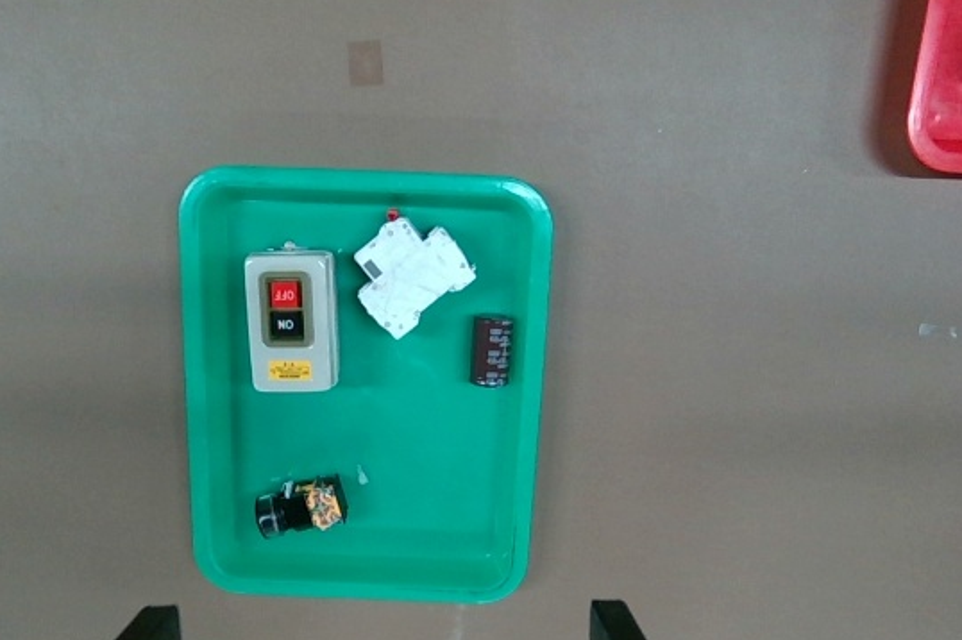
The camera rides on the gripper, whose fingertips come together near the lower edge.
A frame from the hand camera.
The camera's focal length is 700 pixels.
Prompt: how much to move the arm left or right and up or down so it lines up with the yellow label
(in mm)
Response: 90 millimeters left, 21 millimeters up.

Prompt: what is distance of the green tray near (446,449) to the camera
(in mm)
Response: 551 millimeters.

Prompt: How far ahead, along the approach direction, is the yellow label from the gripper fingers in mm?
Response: 326 millimeters.

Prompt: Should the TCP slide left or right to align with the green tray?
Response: Right.

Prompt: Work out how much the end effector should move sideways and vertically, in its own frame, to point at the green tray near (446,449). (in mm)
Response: 20 millimeters right, 47 millimeters down.

